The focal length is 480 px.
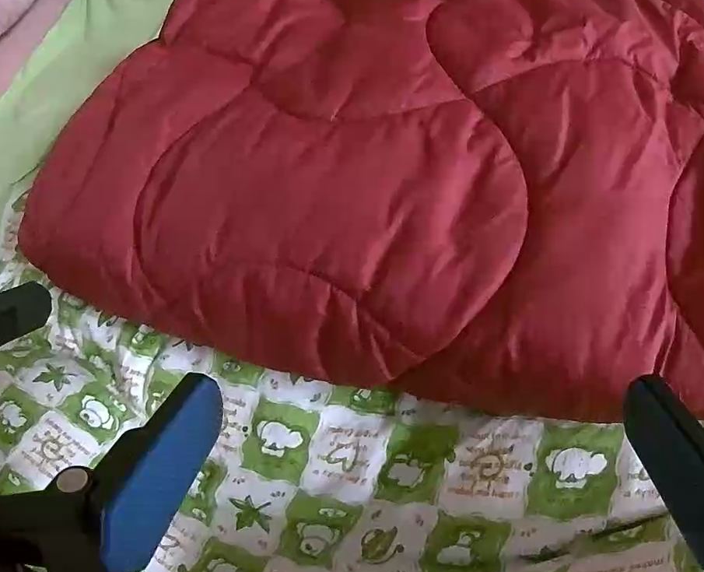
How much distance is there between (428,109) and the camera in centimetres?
20.7

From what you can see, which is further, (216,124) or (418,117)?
(216,124)

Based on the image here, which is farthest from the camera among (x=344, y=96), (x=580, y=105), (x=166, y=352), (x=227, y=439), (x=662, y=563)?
(x=166, y=352)

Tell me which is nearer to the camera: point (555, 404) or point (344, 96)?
point (555, 404)

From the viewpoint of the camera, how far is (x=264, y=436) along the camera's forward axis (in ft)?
0.853

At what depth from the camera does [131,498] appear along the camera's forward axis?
75 mm

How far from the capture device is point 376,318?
192 mm

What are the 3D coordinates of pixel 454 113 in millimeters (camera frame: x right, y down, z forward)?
(46, -78, 204)

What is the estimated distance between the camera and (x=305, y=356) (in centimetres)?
22.0

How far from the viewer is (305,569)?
22.3cm

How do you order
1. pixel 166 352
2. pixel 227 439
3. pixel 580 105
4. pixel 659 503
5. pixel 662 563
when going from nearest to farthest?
pixel 662 563
pixel 659 503
pixel 580 105
pixel 227 439
pixel 166 352

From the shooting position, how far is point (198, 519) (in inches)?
9.65

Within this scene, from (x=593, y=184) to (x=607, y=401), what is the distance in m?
0.088

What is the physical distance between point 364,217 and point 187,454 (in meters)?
0.123

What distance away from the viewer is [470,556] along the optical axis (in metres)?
0.188

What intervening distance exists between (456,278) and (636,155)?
0.097 metres

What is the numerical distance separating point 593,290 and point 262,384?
0.616 ft

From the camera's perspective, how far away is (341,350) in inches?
8.17

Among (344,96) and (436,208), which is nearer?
(436,208)

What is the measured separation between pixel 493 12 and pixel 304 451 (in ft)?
0.887

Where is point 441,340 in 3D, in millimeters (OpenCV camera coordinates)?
(35, 22, 184)

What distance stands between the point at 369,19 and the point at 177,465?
26.7cm

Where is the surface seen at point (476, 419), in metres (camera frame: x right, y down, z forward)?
(0.059, 0.067, 0.223)
